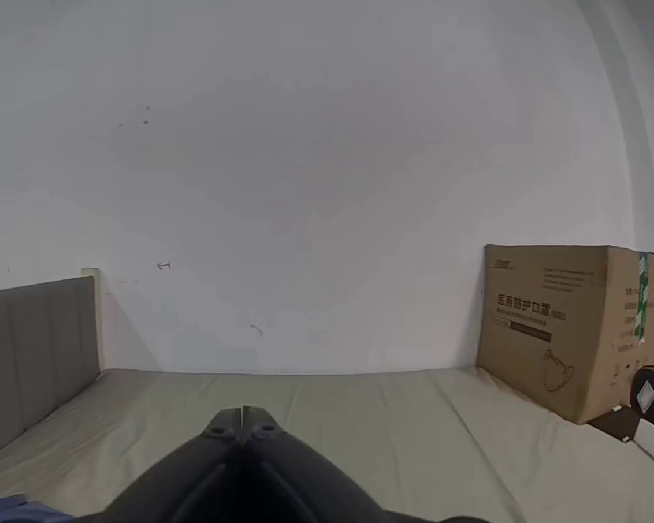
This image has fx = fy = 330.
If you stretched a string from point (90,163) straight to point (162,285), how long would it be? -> ~0.556 meters.
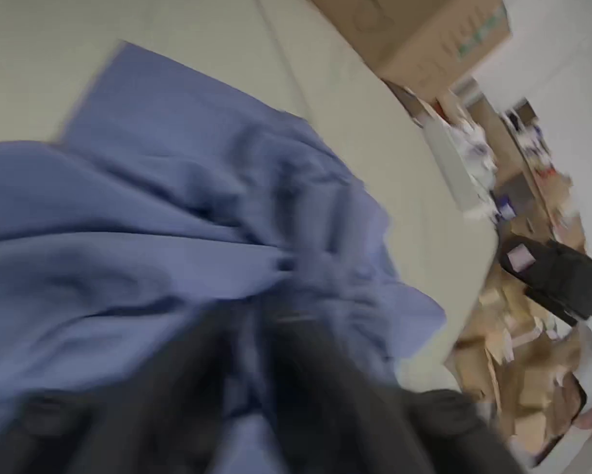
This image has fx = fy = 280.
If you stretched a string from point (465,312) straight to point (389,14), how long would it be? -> ~0.765 meters.
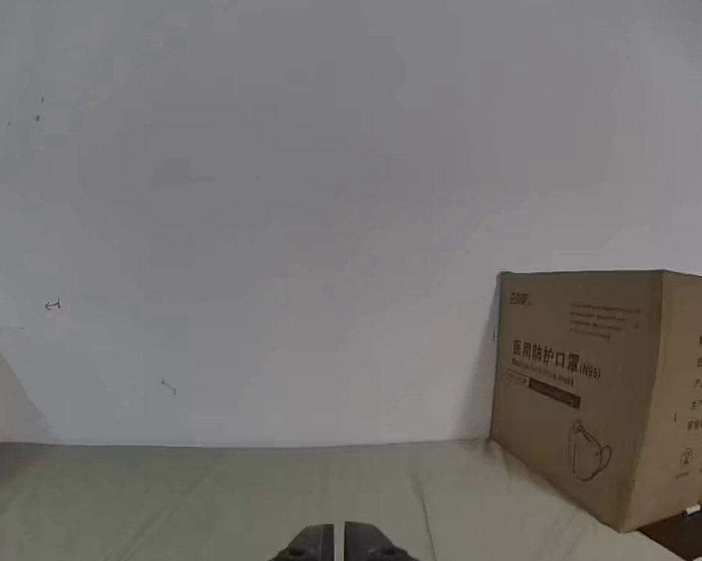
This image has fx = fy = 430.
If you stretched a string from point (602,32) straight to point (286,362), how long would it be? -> ~1.624 meters.
